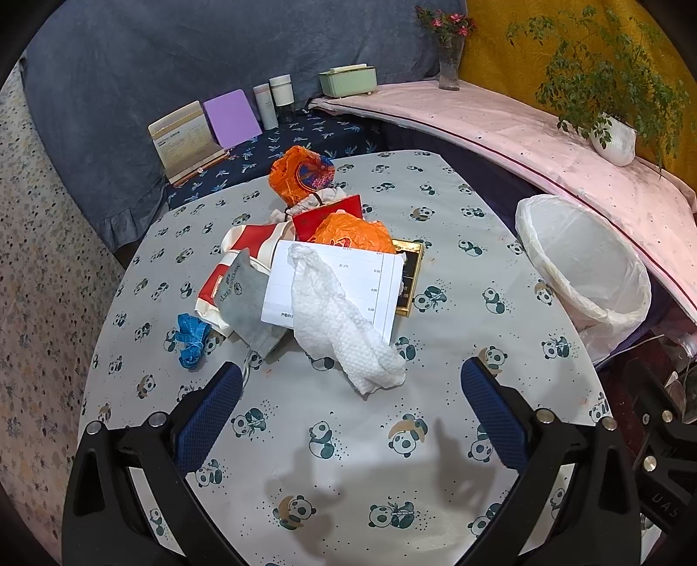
In camera coordinates, point 387,239 has a depth of 26.1 centimeters.
The estimated depth of point 287,125 from the camera is 88.2 centimeters.
The range from the camera to point 482,257 is 29.8 centimeters.
The Euclidean distance from point 376,223 to point 482,257 measures 13.9 centimeters.
Point 147,173 has a depth from the camera of 68.8 centimeters.
